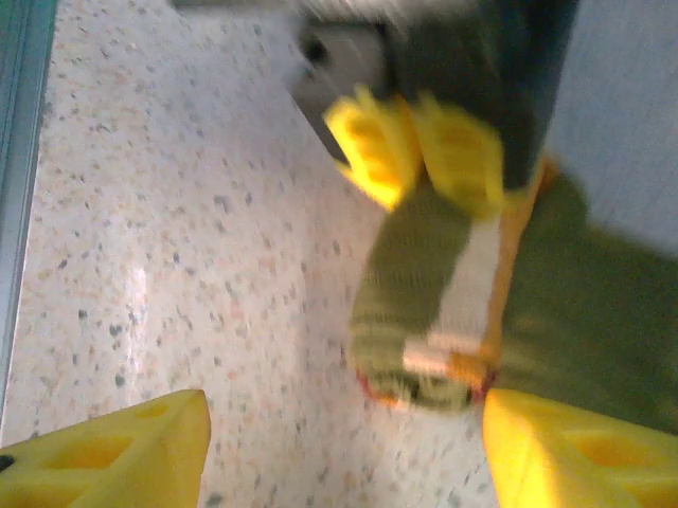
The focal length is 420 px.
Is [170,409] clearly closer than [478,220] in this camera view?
Yes

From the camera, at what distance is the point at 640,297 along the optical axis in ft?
0.50

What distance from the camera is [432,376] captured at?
0.11m

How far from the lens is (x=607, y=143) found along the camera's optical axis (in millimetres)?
181

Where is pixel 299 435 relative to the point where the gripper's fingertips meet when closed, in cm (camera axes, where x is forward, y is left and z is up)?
(3.8, 1.4, -2.2)

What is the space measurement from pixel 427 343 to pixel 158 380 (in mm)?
87

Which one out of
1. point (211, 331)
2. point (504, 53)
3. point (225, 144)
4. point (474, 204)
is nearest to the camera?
point (504, 53)

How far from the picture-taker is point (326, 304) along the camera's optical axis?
146mm

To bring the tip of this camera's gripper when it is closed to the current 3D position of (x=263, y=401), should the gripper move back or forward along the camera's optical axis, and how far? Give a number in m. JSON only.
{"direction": "forward", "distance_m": 0.040}

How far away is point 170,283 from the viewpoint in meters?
0.14

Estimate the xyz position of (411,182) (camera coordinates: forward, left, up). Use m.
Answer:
(0.123, -0.021, 0.023)

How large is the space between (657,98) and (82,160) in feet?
0.83

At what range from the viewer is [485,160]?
0.301 feet

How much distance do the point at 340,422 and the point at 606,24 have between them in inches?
9.06

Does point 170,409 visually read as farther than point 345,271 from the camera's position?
No

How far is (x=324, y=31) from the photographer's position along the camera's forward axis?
7.9 centimetres

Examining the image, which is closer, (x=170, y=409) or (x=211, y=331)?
(x=170, y=409)

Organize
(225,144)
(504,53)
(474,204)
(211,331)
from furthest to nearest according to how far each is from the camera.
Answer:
(225,144) → (211,331) → (474,204) → (504,53)

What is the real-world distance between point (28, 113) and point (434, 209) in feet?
0.54

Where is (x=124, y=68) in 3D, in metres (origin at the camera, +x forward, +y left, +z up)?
(0.174, 0.092, 0.081)

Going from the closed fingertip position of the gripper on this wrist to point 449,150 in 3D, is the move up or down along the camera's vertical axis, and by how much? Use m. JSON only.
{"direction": "up", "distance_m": 0.059}

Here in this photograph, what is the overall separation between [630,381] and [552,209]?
6.7 cm

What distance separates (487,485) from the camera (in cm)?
13.0

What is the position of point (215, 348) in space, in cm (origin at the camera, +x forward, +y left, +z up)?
(13.8, 4.2, -3.0)

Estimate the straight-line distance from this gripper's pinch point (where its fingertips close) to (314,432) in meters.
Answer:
0.04

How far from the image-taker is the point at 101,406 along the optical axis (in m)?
0.13

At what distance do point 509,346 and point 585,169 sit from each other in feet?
0.29
